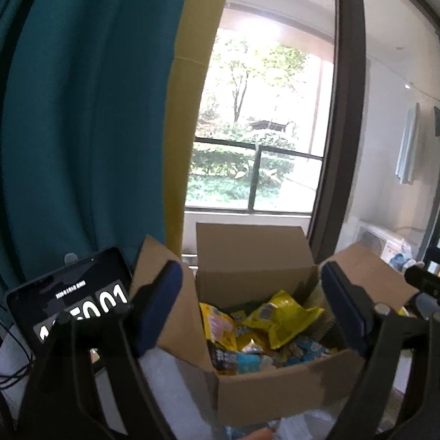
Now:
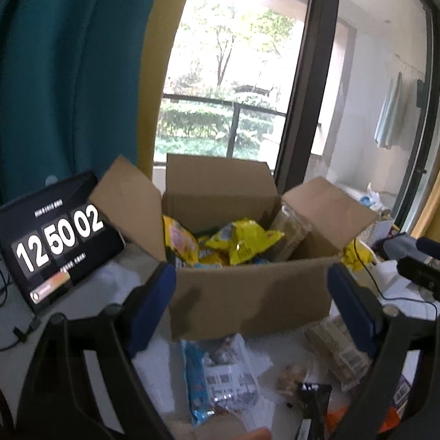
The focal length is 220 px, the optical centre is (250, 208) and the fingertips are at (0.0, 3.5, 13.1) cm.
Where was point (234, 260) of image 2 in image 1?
[275, 343]
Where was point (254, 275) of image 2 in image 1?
[301, 374]
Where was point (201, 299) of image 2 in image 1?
[249, 400]
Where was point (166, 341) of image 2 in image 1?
[210, 425]
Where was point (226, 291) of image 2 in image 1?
[275, 391]
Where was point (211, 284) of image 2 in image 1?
[260, 388]
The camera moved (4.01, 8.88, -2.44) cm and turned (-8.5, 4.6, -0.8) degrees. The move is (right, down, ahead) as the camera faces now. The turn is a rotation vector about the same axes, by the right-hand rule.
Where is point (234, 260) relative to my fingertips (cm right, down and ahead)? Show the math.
In image 1: (275, 343)
Lens distortion: too large to triangulate
Depth by eye ~ 38.2 cm
Right of the camera ~ -2.7 cm
Down from the camera ~ 9.2 cm
Offset = (right, down, depth) - fingertips = (-2.7, 9.2, 38.2) - (0.0, 3.5, 13.1) = (-2.7, 5.7, 25.1) cm
If I closed now, would that point be between the fingertips? no
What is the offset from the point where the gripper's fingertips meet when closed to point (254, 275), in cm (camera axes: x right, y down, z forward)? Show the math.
In image 1: (301, 374)
Lens distortion: too large to triangulate
Depth by eye ~ 26.5 cm
Right of the camera ~ 0.5 cm
Down from the camera ~ 8.3 cm
Offset = (right, down, depth) - fingertips = (0.5, 8.3, 26.5) - (0.0, 3.5, 13.1) = (0.5, 4.8, 13.4) cm
If I closed now, would that point be between the fingertips? no
